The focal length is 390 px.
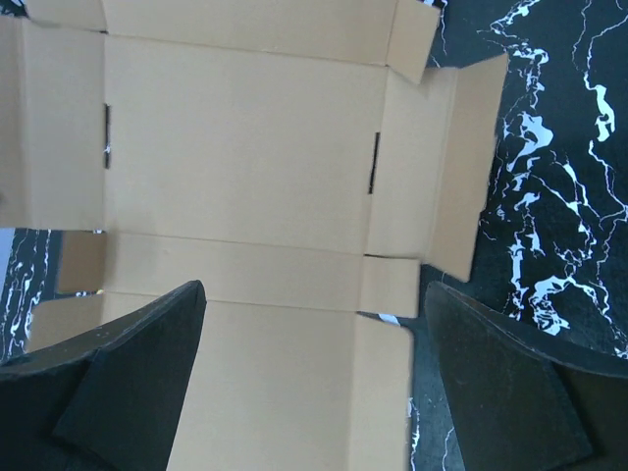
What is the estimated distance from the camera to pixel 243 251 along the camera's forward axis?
1.244 feet

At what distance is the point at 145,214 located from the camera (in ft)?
1.223

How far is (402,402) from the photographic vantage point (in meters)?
0.353

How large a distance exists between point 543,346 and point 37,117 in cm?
41.1

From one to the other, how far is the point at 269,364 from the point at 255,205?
156mm

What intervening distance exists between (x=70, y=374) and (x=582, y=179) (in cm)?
38.0

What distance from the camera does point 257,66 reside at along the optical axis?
0.355 metres

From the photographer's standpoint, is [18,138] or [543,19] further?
[543,19]

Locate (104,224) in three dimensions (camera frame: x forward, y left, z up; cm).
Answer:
(37.2, 20.8, 1.5)

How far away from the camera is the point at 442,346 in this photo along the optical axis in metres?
0.132

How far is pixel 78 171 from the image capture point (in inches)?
14.00

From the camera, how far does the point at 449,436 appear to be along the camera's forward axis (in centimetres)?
33.1

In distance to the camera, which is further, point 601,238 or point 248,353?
point 248,353

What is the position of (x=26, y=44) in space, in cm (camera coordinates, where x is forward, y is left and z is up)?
(32.2, 24.6, 16.5)

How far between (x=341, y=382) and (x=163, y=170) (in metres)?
0.270

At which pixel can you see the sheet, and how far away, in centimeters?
(246, 167), 37.1 centimeters

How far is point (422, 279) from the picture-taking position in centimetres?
36.4
